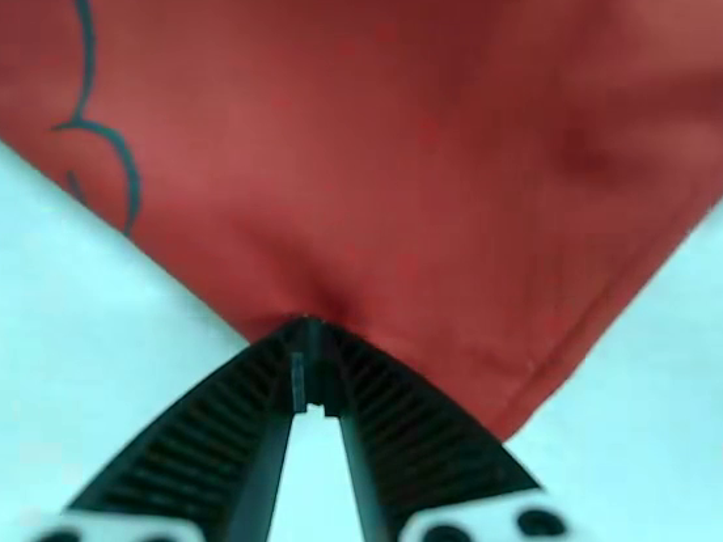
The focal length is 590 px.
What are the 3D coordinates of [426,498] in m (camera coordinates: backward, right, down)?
(-0.083, 0.009, 0.032)

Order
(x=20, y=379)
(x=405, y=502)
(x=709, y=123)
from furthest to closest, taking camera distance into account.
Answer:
(x=20, y=379), (x=709, y=123), (x=405, y=502)

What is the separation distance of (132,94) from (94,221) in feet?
0.104

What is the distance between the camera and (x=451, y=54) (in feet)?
0.414

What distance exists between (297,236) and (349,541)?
8.1 cm

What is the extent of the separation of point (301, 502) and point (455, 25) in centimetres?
12.0

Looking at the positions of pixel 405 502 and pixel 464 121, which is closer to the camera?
pixel 405 502

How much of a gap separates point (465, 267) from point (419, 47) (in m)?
0.050

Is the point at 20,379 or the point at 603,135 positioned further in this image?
the point at 20,379

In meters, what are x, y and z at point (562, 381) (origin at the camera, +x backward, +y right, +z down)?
(-0.140, 0.047, 0.026)

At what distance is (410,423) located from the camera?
9.8cm

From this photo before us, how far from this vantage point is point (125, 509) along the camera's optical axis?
0.267ft

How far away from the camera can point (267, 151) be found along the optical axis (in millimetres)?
132

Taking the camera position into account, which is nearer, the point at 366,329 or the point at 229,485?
the point at 229,485

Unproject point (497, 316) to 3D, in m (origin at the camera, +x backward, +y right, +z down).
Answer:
(-0.138, 0.031, 0.010)

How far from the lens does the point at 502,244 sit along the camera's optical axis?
0.442ft

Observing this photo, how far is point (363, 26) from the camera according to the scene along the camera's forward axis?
126 millimetres

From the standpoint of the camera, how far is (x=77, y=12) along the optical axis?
0.126m

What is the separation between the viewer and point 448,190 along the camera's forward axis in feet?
0.438

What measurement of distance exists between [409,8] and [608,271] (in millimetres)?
72

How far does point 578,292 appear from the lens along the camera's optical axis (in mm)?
135

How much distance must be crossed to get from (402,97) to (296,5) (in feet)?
0.098

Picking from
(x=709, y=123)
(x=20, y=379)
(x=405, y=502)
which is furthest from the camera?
(x=20, y=379)
